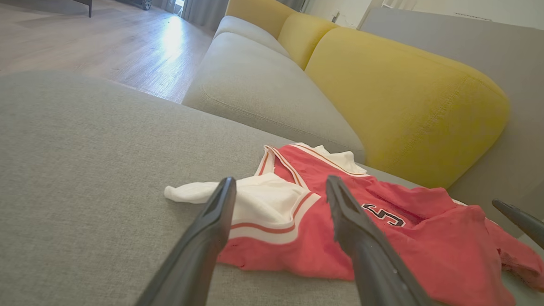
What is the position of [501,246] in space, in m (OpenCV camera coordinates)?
(0.371, 0.151, 0.333)

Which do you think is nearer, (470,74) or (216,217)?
(216,217)

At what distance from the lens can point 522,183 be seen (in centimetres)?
60.0

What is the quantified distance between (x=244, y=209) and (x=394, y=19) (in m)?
1.647

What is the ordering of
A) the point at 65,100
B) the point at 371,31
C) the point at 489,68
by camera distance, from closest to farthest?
the point at 65,100, the point at 489,68, the point at 371,31

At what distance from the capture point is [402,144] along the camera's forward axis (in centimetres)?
67.2

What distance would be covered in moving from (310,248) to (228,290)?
0.264 ft

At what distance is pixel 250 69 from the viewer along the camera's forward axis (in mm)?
799

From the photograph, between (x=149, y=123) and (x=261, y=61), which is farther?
(x=261, y=61)

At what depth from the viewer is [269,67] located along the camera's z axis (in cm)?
95.1

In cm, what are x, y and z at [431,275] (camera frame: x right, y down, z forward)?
(17.5, 13.4, 23.3)

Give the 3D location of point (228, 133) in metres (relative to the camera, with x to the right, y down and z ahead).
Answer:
(-0.068, -0.030, 0.361)

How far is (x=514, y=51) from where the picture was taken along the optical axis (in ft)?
2.340

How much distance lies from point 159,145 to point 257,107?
1.173 ft

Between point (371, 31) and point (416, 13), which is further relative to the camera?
point (371, 31)

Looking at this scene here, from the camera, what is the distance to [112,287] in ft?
0.461

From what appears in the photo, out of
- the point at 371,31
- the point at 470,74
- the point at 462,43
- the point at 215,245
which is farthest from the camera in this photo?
the point at 371,31

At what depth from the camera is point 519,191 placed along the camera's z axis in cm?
60.3

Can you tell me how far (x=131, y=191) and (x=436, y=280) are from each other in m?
0.322

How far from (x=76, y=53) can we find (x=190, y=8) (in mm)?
2422

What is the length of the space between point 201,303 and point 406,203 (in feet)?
1.125

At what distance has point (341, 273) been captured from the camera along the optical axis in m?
0.206

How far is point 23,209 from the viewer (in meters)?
0.157
